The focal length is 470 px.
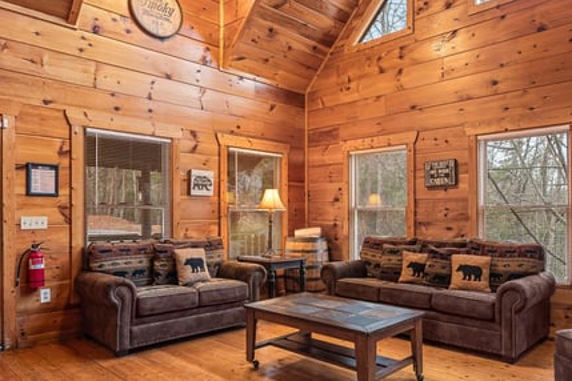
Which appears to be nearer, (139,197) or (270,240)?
(139,197)

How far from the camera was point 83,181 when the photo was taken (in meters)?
4.59

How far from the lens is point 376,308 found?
3.27 metres

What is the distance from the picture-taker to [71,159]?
4.53m

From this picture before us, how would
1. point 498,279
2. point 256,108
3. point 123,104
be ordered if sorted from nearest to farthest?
point 498,279 < point 123,104 < point 256,108

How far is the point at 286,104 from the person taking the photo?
247 inches

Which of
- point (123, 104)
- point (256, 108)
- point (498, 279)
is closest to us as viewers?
point (498, 279)

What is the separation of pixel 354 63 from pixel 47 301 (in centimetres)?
421

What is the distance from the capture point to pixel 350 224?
580cm

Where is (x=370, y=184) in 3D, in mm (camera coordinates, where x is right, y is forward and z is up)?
(1046, 5716, 63)

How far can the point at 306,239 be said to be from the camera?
563cm

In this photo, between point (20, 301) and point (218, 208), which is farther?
point (218, 208)

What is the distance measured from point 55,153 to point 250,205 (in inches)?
87.2

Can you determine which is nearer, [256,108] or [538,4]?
[538,4]

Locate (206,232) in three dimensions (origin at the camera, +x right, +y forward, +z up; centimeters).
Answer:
(-88, 541, -49)

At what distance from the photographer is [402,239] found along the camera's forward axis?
15.9ft

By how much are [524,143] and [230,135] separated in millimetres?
3214

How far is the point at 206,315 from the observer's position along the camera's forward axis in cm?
432

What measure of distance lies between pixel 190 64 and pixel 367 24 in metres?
2.19

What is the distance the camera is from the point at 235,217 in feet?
18.9

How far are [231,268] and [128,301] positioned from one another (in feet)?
4.10

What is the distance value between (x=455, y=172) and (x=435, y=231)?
0.66m

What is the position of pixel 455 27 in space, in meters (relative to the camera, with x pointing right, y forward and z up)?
(1.78, 4.87, 1.70)
